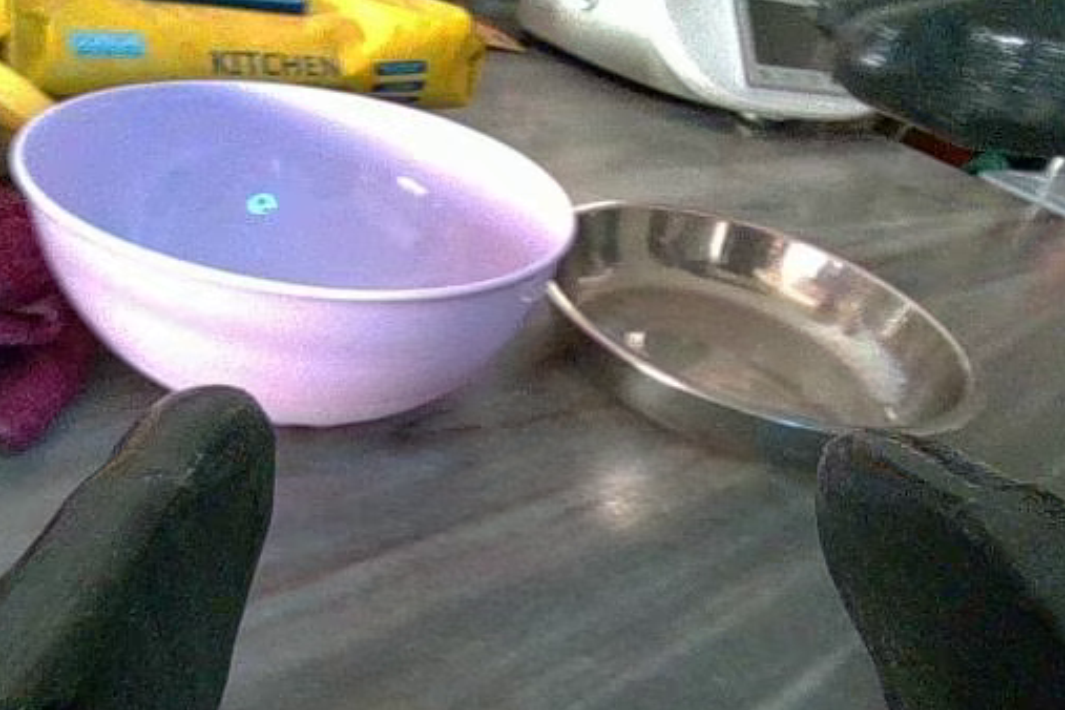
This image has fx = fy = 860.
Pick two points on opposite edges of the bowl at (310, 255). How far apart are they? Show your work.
Actual span: about 12.4 cm
Edge pixels: (10, 165), (523, 319)
Span in pixels = sqrt((523 - 10)^2 + (319 - 165)^2) = 536 px
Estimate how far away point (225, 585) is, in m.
0.09
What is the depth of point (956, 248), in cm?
51.2
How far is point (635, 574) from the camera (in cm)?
21.9
